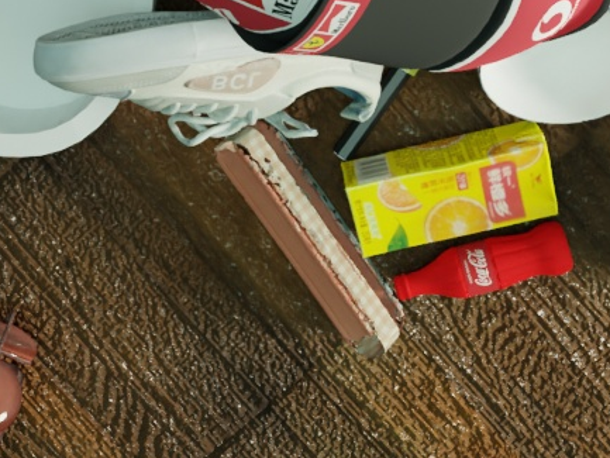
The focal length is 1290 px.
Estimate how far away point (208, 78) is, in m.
0.767
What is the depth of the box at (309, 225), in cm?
89.3
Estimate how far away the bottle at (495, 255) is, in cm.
88.1
